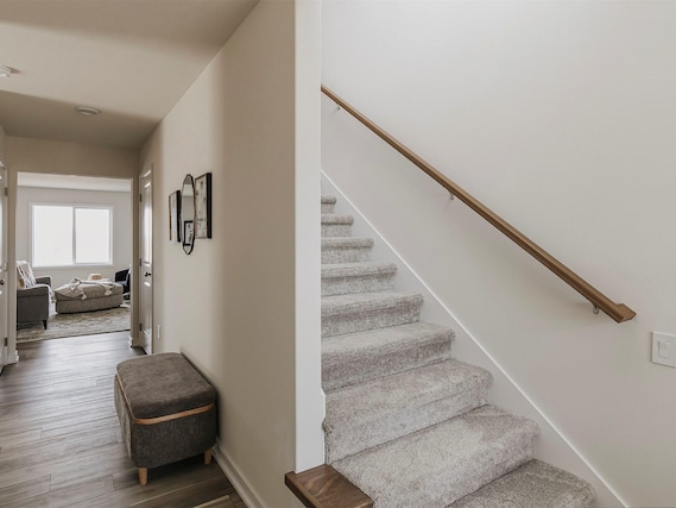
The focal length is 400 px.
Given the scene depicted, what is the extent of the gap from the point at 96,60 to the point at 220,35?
0.90 m

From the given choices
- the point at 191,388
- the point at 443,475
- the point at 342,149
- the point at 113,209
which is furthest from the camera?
the point at 113,209

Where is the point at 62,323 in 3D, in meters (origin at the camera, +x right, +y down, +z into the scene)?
(-4.49, 1.12, 6.41)

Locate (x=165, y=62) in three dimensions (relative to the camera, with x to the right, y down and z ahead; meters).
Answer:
(-1.10, -1.22, 2.54)

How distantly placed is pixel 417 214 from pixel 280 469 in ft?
5.59

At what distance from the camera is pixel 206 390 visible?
237 cm

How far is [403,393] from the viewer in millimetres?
1939

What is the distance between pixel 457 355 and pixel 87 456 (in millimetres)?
2384

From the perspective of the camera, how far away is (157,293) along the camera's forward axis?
395cm

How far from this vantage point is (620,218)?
1.69m

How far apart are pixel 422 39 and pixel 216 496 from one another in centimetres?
299

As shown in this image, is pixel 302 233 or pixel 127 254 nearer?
pixel 302 233

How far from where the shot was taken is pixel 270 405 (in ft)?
6.01

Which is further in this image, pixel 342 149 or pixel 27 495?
pixel 342 149

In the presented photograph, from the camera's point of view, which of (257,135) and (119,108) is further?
(119,108)

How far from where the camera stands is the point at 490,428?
1.95m

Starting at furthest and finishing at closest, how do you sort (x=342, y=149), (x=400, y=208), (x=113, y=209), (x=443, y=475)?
(x=113, y=209) → (x=342, y=149) → (x=400, y=208) → (x=443, y=475)

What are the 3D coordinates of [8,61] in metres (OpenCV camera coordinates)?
(-2.07, -1.21, 2.46)

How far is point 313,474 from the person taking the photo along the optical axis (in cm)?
162

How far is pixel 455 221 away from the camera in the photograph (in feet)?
7.91

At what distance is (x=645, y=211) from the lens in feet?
5.31

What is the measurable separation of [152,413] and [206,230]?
111cm

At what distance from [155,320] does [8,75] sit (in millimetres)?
2397
